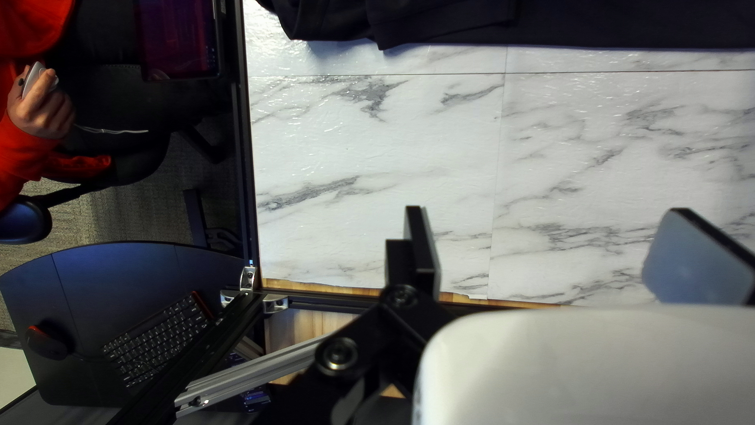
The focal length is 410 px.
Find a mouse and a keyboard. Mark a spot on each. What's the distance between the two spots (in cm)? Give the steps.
Mouse: at (47, 343), depth ~ 92.3 cm
Keyboard: at (157, 339), depth ~ 86.3 cm
Difference across the image ~ 27.7 cm
Depth difference = 92.3 - 86.3 = 6.0 cm
Distance = sqrt(difference across the image**2 + depth difference**2) = sqrt(27.7**2 + 6.0**2) = 28.3 cm
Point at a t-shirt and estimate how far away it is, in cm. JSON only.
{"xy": [448, 19], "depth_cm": 44.6}
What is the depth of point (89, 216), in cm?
161.8
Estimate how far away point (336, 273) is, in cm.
55.9
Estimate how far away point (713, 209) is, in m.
0.462
